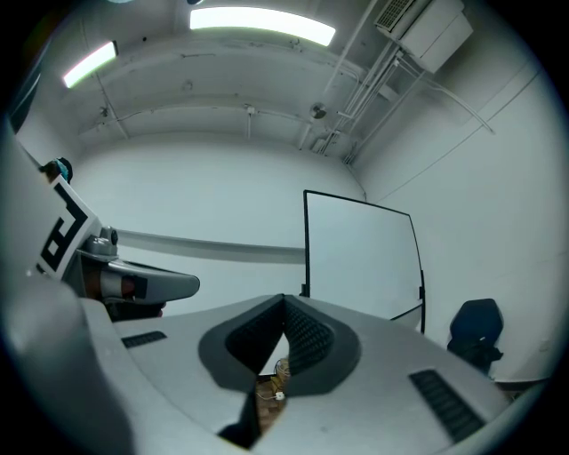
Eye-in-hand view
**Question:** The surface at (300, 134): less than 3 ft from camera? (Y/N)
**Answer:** N

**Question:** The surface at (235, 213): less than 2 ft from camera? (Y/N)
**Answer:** N

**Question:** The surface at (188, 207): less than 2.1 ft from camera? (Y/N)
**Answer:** N

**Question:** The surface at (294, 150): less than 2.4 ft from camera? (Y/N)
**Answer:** N

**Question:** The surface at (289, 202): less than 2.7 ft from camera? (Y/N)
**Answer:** N

